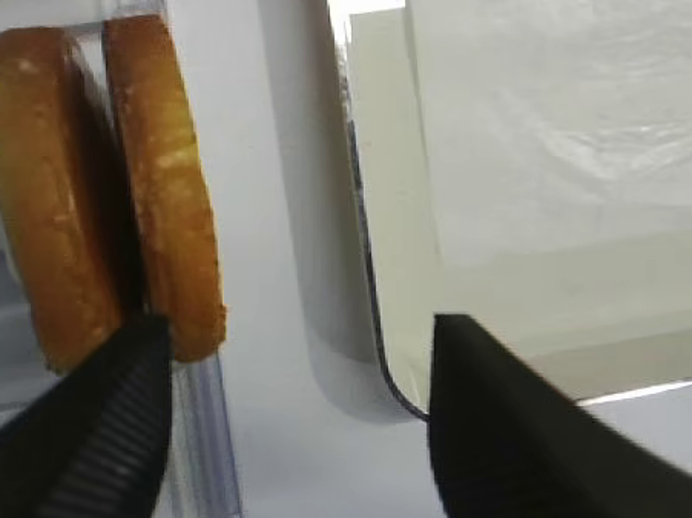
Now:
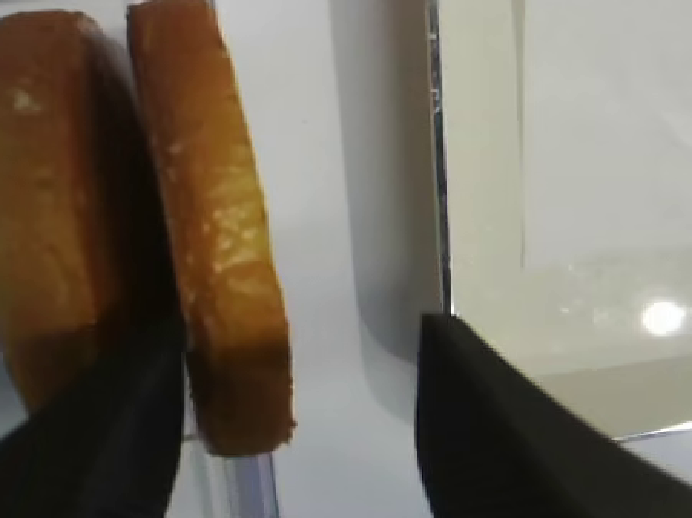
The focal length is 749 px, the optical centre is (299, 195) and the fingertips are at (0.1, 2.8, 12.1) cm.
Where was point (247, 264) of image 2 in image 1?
[181, 168]
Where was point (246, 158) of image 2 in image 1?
[182, 98]
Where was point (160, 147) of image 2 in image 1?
[121, 93]
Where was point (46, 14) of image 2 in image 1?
[42, 27]
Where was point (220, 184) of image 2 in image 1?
[163, 113]
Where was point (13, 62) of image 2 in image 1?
[19, 42]
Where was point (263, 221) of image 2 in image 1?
[194, 141]
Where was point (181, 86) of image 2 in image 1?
[138, 52]
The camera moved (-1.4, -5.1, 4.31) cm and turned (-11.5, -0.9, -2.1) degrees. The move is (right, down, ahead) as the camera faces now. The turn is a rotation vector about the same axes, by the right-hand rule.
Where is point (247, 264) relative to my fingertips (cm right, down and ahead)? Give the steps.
Same point in image 1: (181, 168)
Lens distortion: small
Without the rotation = (181, 168) rotated by (11.5, 0.9, 2.1) degrees = (194, 10)
Disparity in y = 10 − 264 = -254 px
Pixels from centre = 10 − 195 = -185 px
Depth = (focal length × move down − pixels from centre × move ahead) / disparity = (749 × (-5.1) − (-185) × 4.31) / (-254) = (-3819.9 − (-797.35)) / (-254) = -3022.55 / (-254) = 11.9 cm
Right of the camera = (x − centre x) × depth / focal length = (247 − 299) × 11.9 / 749 = -0.8 cm
Down from the camera = (y − centre y) × depth / focal length = (264 − 195) × 11.9 / 749 = 1.1 cm
Offset = (right, down, depth) − fingertips = (-0.8, 1.1, 11.9) − (0.1, 2.8, 12.1) = (-0.9, -1.7, -0.2) cm
Between the fingers? maybe
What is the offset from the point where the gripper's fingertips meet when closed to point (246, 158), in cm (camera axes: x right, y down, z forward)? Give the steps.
Same point in image 1: (182, 98)
Lens distortion: small
Without the rotation = (182, 98) rotated by (11.5, 0.9, 2.1) degrees = (195, -65)
Disparity in y = -65 − 158 = -223 px
Pixels from centre = -65 − 195 = -260 px
Depth = (focal length × move down − pixels from centre × move ahead) / disparity = (749 × (-5.1) − (-260) × 4.31) / (-223) = (-3819.9 − (-1120.6)) / (-223) = -2699.3 / (-223) = 12.1 cm
Right of the camera = (x − centre x) × depth / focal length = (246 − 299) × 12.1 / 749 = -0.9 cm
Down from the camera = (y − centre y) × depth / focal length = (158 − 195) × 12.1 / 749 = -0.6 cm
Offset = (right, down, depth) − fingertips = (-0.9, -0.6, 12.1) − (0.1, 2.8, 12.1) = (-1.0, -3.4, 0.0) cm
Between the fingers? no
